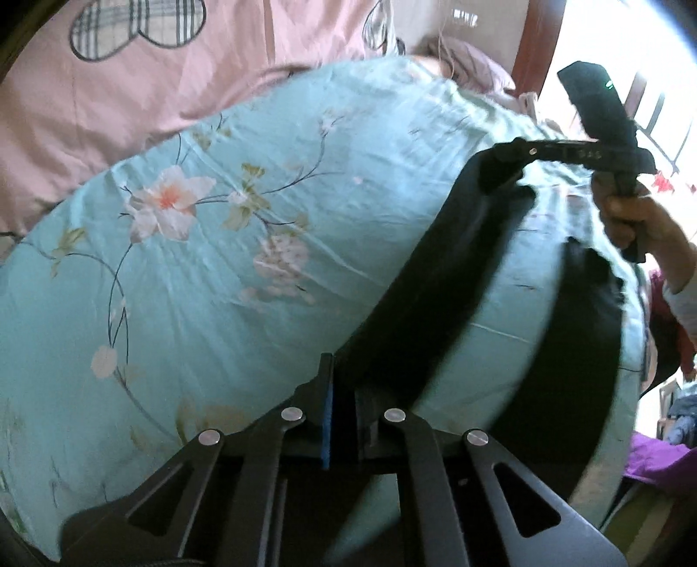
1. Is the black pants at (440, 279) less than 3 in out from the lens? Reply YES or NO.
NO
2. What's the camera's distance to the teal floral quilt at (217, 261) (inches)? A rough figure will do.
I'd estimate 8 in.
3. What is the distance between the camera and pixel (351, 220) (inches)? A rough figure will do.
The depth is 9 in.
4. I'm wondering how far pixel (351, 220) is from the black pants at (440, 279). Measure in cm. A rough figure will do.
It's about 9 cm.
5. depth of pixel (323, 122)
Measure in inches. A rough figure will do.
Maybe 12 in.
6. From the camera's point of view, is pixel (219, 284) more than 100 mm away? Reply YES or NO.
YES
